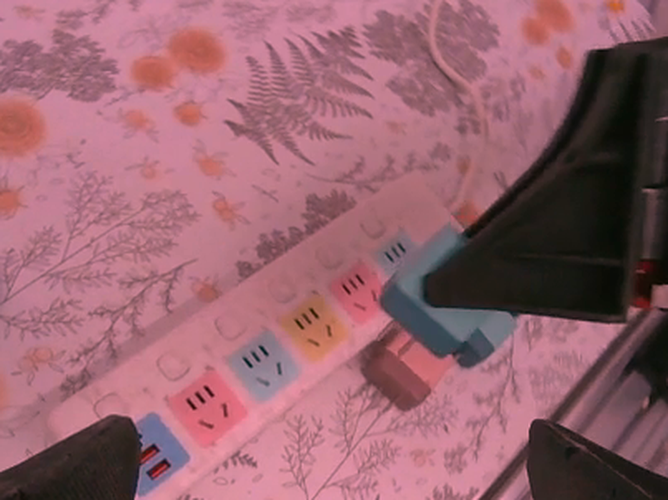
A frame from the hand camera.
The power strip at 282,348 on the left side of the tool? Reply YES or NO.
YES.
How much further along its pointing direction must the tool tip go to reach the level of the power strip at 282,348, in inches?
About 6.8 in.
